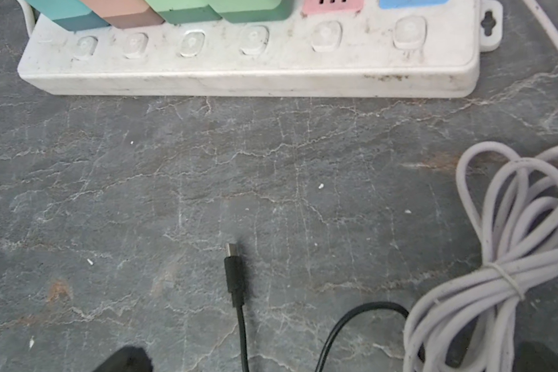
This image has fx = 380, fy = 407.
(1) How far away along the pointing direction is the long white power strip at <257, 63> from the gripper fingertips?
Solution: 5.4 inches
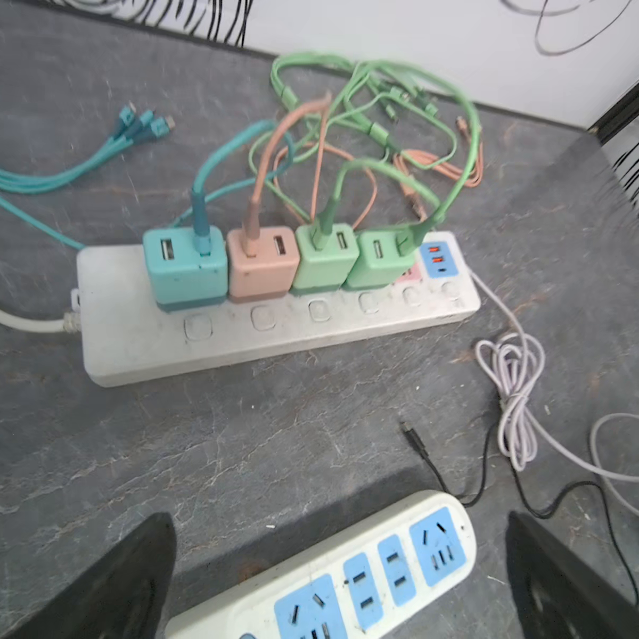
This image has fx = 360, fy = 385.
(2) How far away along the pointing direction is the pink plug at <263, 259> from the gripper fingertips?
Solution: 5.4 inches
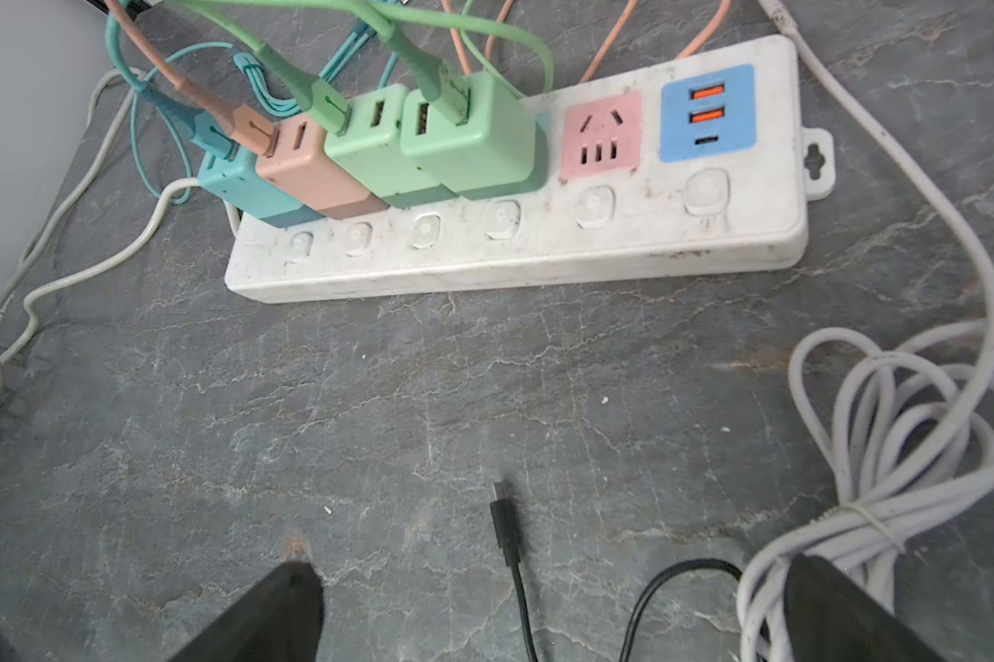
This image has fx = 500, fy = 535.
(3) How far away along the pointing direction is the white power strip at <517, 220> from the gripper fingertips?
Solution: 5.4 inches
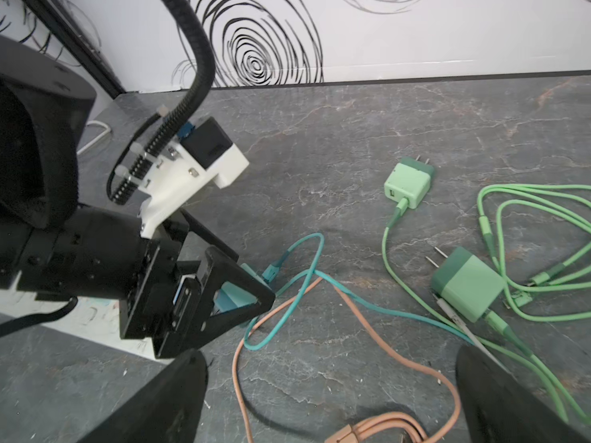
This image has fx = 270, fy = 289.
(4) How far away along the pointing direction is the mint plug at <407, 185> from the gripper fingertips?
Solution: 8.4 inches
